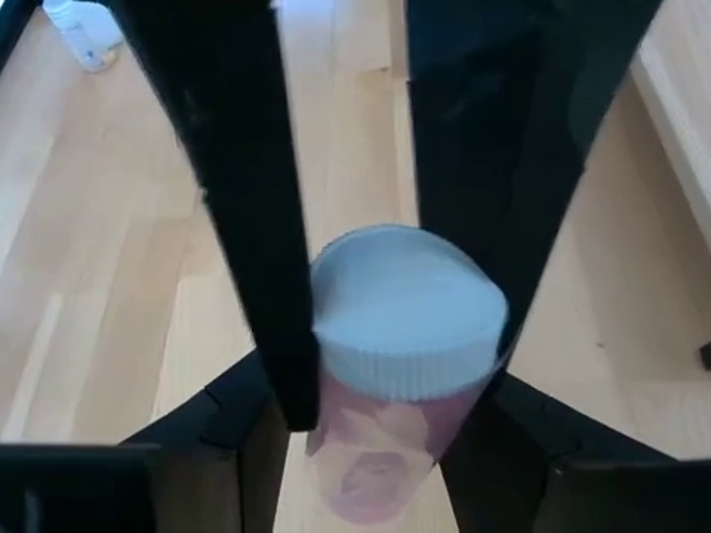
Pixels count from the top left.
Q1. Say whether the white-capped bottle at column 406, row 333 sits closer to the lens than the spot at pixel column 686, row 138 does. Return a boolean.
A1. True

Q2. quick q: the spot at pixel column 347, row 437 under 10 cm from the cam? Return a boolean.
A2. True

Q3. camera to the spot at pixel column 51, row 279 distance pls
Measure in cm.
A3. 31.4

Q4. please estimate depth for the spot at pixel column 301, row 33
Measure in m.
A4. 0.410

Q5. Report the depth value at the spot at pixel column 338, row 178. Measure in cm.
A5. 32.3

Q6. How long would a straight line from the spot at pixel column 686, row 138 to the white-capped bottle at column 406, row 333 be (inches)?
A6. 9.9

